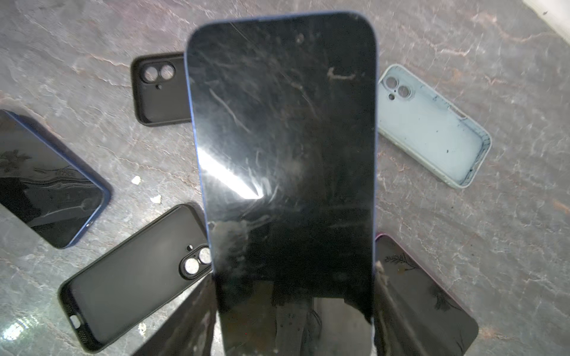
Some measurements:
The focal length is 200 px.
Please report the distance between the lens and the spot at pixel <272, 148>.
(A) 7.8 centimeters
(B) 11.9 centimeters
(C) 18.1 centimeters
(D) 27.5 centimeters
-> (A) 7.8 centimeters
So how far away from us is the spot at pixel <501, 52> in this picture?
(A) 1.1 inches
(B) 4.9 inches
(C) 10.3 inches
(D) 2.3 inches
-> (C) 10.3 inches
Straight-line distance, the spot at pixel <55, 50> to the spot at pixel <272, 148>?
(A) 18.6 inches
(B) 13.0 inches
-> (B) 13.0 inches
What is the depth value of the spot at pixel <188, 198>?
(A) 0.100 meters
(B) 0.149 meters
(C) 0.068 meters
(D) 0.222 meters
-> (D) 0.222 meters
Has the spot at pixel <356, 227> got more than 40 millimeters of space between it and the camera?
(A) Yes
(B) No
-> (A) Yes
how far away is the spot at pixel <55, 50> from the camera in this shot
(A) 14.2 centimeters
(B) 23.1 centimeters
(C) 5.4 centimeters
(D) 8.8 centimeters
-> (B) 23.1 centimeters
